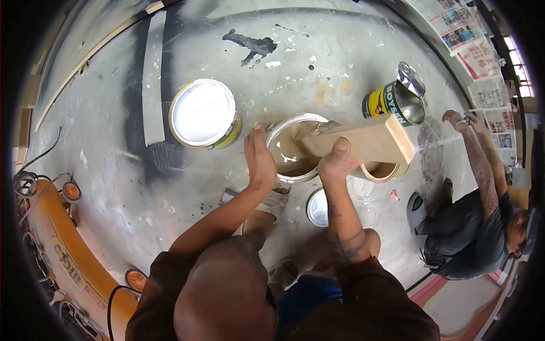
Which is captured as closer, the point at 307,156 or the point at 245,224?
the point at 307,156

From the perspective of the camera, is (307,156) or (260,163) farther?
(307,156)

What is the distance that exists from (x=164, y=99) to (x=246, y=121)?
33.8 centimetres

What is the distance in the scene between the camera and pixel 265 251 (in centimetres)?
61.5

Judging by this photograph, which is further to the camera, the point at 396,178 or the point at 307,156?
the point at 396,178

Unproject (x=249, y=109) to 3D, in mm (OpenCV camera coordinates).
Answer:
(-103, -196, 559)

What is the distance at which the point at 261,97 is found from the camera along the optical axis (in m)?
0.560

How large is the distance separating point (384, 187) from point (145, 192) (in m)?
0.997

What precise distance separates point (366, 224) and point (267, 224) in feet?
1.420

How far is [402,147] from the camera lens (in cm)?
13.2

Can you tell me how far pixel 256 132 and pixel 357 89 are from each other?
516 mm

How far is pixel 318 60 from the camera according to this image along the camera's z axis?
569 millimetres

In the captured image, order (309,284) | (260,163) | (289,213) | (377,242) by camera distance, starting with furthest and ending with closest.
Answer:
(289,213) → (377,242) → (309,284) → (260,163)

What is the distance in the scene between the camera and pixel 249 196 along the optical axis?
0.326 metres

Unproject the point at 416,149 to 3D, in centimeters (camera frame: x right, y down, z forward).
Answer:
(67.7, -9.4, 66.7)

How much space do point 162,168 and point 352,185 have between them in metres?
0.722

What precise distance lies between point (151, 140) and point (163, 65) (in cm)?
31.1

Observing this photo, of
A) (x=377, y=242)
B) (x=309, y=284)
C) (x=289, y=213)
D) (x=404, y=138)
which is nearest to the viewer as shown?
(x=404, y=138)

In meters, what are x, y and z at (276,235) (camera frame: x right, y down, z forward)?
(-0.013, 0.251, 0.622)

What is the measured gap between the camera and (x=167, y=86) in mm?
507

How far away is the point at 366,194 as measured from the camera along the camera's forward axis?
25.29 inches

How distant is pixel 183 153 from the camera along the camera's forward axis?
0.543 metres

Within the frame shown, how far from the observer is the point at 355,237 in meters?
0.315
